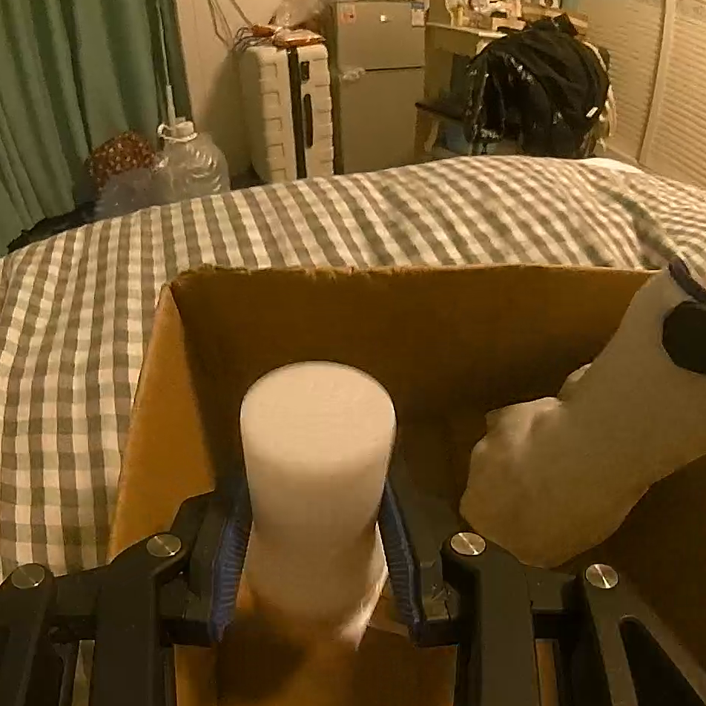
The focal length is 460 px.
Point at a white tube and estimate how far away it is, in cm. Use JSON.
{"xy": [315, 423], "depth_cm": 9.1}
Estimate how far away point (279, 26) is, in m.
1.525
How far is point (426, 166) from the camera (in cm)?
40.1
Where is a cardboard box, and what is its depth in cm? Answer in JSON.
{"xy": [460, 342], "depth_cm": 18.2}
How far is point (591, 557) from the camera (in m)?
0.171
